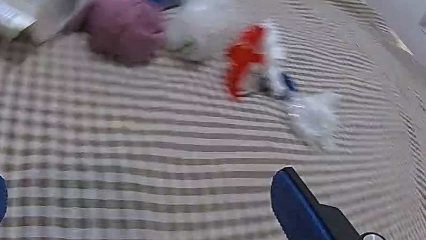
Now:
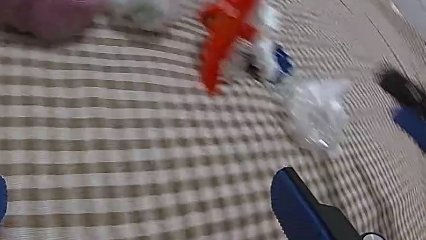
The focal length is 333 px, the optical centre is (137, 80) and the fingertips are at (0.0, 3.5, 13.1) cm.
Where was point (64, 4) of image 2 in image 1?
[140, 38]
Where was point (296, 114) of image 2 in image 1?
[295, 117]
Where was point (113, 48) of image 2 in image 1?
[168, 69]
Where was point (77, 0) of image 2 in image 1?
[148, 36]
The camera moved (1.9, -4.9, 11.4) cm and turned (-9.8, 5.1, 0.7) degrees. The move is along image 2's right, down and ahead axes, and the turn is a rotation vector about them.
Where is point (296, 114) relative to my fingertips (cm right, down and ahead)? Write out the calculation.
In image 1: (295, 117)
Lens distortion: significant, but it mostly cancels in the depth
With the camera's turn undone = (295, 117) rotated by (9.8, -5.1, -0.7) degrees = (260, 58)
Shift in y = 58 - 114 = -56 px
Pixels from centre = 58 - 80 = -22 px
Depth = (focal length × move down - pixels from centre × move ahead) / shift = (333 × (-4.9) - (-22) × 11.4) / (-56) = (-1631.7 - (-250.8)) / (-56) = -1380.9 / (-56) = 24.7 cm
Right of the camera ≈ 13.0 cm
Down from the camera ≈ 2.8 cm
Offset = (right, down, depth) - fingertips = (13.0, 2.8, 24.7) - (0.0, 3.5, 13.1) = (13.0, -0.7, 11.6) cm
Between the fingers? no
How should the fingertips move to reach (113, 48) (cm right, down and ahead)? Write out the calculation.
In image 1: (168, 69)
Lens distortion: small
With the camera's turn undone = (168, 69) rotated by (9.8, -5.1, -0.7) degrees = (138, 11)
Shift in y = 11 - 48 = -37 px
Pixels from centre = 11 - 80 = -69 px
Depth = (focal length × move down - pixels from centre × move ahead) / shift = (333 × (-4.9) - (-69) × 11.4) / (-37) = (-1631.7 - (-786.6)) / (-37) = -845.1 / (-37) = 22.8 cm
Right of the camera = (x - centre x) × depth / focal length = (113 - 137) × 22.8 / 333 = -1.6 cm
Down from the camera = (y - centre y) × depth / focal length = (48 - 80) × 22.8 / 333 = -2.2 cm
Offset = (right, down, depth) - fingertips = (-1.6, -2.2, 22.8) - (0.0, 3.5, 13.1) = (-1.6, -5.7, 9.7) cm
Between the fingers? no
